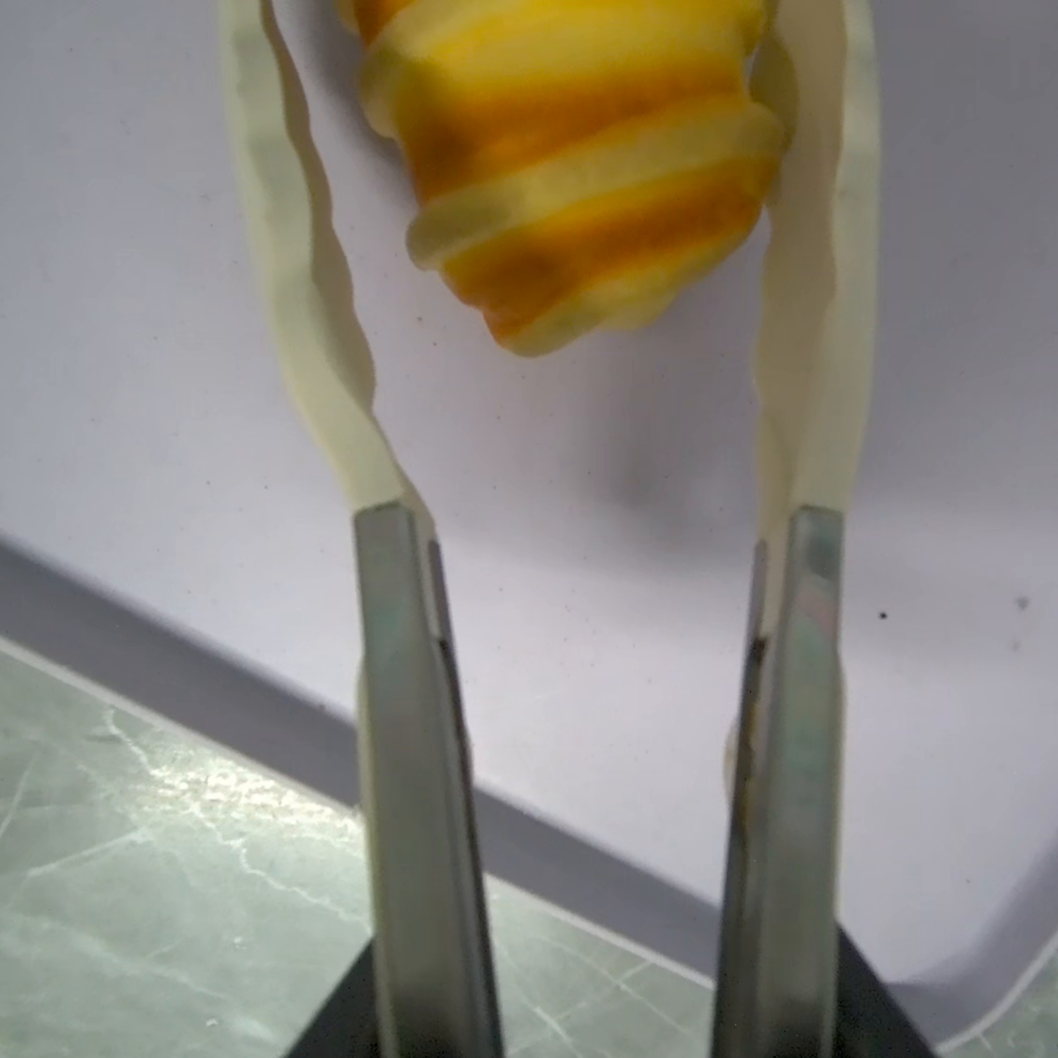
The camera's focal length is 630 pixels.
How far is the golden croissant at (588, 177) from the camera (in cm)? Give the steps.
True size ≈ 5.8 cm
Edge pixels: (410, 177), (772, 177)
Size in pixels = 772 - 410 = 362 px
Distance = focal length × true size / size in pixels = 630 × 5.8 / 362 = 10.1 cm
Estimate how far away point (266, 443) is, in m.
0.13
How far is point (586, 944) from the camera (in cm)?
16.9
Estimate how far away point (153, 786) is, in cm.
14.6
